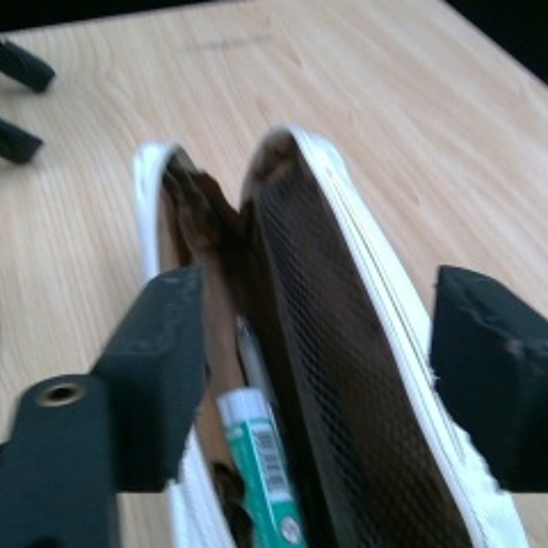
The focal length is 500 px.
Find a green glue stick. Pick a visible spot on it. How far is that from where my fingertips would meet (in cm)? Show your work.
Where the fingertips would meet: at (316, 311), depth ≈ 11.2 cm
Green glue stick: at (256, 453), depth ≈ 20.3 cm
Ahead = object depth − fingertip depth = 20.3 − 11.2 = 9.1 cm
Right of the fingertips ≈ -1.7 cm
Down from the fingertips ≈ 6.5 cm
Distance = √(ahead² + right² + down²) = √(9.1² + (-1.7)² + 6.5²) = 11.3 cm
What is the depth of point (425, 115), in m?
0.398
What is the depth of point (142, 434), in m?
0.073
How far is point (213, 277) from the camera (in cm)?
26.8
